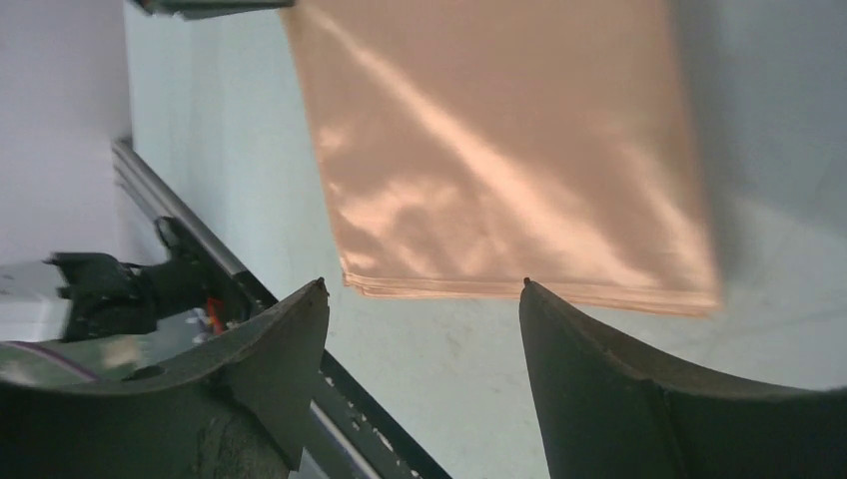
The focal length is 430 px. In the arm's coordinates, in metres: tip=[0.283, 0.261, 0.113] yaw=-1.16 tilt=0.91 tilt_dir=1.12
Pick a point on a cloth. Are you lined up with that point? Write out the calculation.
Cloth: pixel (498, 109)
Going straight down, the gripper lands at: (545, 236)
Error right in the picture ≈ -0.031 m
Error up in the picture ≈ 0.065 m
Picture right, in the arm's axes = (cos(yaw), sin(yaw)) = (cos(-1.16), sin(-1.16)) = (0.399, -0.917)
Picture up, in the arm's axes = (-sin(yaw), cos(yaw)) = (0.917, 0.399)
Move = error right · picture right + error up · picture up = -0.031 · (0.399, -0.917) + 0.065 · (0.917, 0.399) = (0.047, 0.054) m
New position = tip + move = (0.283, 0.261) + (0.047, 0.054) = (0.330, 0.315) m
Distance to move = √(0.047² + 0.054²) = 0.072 m
Lined up (within 0.02 m)? 0.072 ≥ 0.02, so no
